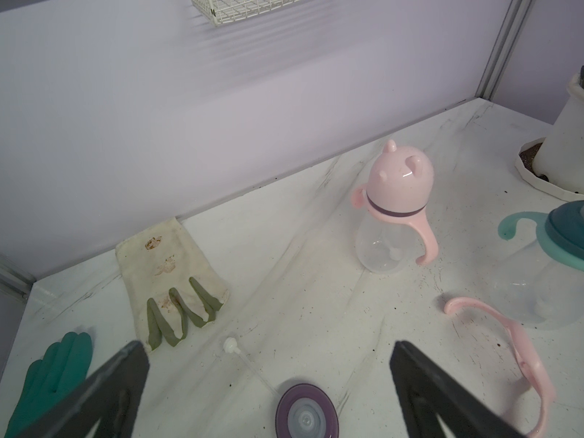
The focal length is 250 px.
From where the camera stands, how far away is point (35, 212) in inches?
16.09

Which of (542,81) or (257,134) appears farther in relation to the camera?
(542,81)

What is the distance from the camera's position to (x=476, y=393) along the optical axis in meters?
0.29

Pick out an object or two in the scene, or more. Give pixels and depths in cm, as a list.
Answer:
- thin straw [230,344]: 32.9 cm

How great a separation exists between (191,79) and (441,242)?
0.48 m

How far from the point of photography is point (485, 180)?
0.49 m

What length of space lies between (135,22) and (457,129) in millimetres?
670

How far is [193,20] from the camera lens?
0.35m

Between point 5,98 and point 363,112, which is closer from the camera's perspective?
point 5,98

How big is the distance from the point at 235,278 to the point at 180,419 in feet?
0.60

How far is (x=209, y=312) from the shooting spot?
1.189ft

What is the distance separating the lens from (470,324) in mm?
334

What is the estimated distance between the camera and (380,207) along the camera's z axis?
29.7 centimetres

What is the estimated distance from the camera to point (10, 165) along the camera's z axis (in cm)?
35.4

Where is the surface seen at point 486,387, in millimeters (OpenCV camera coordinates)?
(212, 174, 291)

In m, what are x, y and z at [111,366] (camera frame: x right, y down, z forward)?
(-0.058, 0.044, 0.075)

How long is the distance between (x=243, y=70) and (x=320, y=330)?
1.358 ft

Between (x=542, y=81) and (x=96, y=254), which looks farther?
(x=542, y=81)
